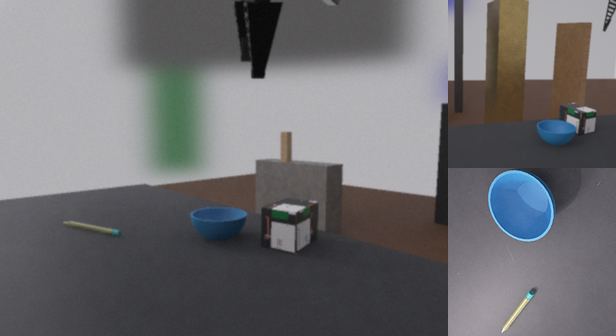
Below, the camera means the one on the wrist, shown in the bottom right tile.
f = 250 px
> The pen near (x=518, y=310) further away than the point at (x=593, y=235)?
Yes
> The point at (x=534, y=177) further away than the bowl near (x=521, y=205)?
No
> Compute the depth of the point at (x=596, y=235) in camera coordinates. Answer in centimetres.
32.5 centimetres, roughly.
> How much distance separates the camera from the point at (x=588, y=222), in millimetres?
322 millimetres.
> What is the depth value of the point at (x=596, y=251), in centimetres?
I'd say 33.7 centimetres.
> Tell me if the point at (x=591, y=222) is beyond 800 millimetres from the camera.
No
